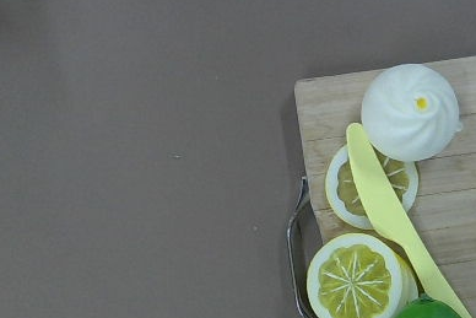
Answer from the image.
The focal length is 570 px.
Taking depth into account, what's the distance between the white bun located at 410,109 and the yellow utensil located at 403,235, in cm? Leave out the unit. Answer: 7.8
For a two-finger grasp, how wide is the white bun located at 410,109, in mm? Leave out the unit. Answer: 58
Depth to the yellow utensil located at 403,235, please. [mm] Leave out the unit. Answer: 351
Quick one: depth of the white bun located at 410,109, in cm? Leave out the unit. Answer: 33.0
